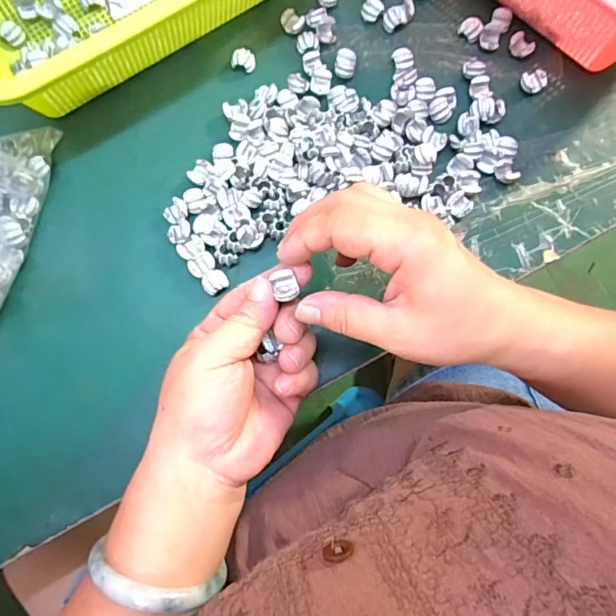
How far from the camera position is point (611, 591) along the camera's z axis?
0.458 feet

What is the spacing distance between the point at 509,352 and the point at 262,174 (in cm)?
19.2

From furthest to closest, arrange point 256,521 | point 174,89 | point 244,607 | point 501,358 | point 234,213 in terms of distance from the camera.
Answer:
point 174,89 > point 234,213 > point 256,521 > point 501,358 > point 244,607

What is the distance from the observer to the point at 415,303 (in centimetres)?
21.2

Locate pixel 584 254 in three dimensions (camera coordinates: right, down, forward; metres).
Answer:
(0.647, -0.126, 1.080)

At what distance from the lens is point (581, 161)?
32.7cm

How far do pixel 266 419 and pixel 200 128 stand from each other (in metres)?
0.214

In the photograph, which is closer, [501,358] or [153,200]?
[501,358]

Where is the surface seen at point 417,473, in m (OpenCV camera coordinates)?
(0.051, 0.078, 0.217)

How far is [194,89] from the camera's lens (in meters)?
0.339

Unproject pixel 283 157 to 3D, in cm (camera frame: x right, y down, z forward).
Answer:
(-1.6, -10.2, 31.2)

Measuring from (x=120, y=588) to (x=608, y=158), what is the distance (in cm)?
39.6

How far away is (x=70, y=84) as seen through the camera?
315 mm

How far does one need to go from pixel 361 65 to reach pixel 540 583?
332 mm

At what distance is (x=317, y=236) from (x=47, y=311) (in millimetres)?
200

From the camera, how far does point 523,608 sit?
0.147 meters

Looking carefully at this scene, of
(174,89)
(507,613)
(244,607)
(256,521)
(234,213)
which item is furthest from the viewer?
(174,89)

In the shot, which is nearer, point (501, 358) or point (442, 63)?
point (501, 358)

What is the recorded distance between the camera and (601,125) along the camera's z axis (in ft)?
1.090

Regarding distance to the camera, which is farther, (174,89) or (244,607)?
(174,89)

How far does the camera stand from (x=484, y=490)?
0.181 meters

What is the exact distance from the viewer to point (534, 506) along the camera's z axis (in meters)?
0.167

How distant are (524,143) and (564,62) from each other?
0.234 feet
